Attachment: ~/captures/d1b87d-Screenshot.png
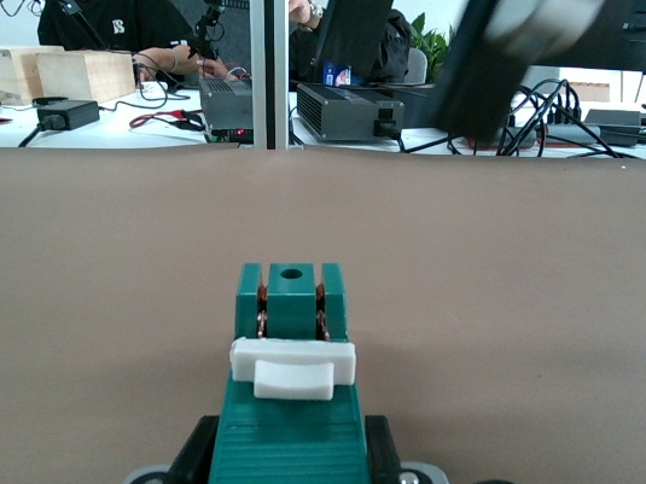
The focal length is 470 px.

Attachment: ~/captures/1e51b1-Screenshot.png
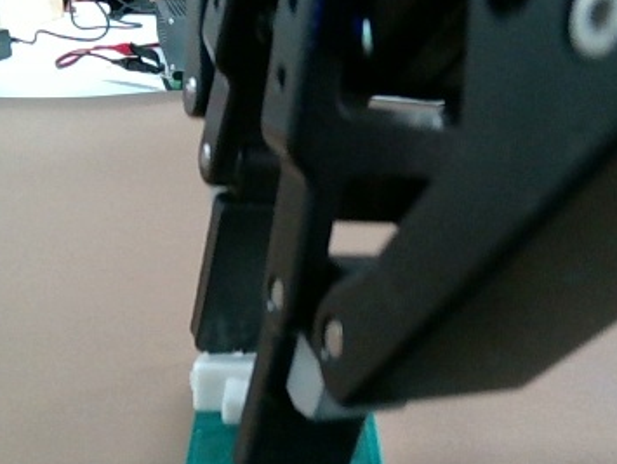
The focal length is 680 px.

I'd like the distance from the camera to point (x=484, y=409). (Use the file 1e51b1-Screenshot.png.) 21cm
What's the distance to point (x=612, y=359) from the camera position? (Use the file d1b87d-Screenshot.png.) 22cm
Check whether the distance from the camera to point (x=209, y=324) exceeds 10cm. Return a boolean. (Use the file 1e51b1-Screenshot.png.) true
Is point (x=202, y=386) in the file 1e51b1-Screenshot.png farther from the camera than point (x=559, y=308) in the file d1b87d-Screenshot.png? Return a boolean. false
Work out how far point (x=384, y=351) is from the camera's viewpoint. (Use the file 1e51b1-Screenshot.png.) 8cm
